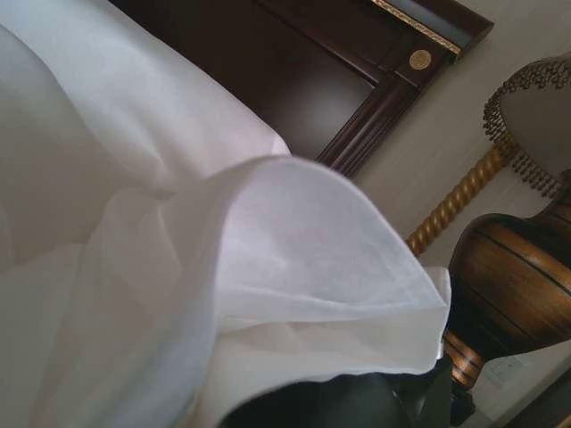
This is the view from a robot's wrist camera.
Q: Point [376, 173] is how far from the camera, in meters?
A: 0.883 meters
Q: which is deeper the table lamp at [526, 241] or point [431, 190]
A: point [431, 190]
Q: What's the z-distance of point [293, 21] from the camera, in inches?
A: 34.4 inches
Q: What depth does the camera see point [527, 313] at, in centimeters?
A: 46.1 centimeters
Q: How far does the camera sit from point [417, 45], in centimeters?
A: 77.1 centimeters
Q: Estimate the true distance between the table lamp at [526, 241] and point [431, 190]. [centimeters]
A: 39.0 centimeters
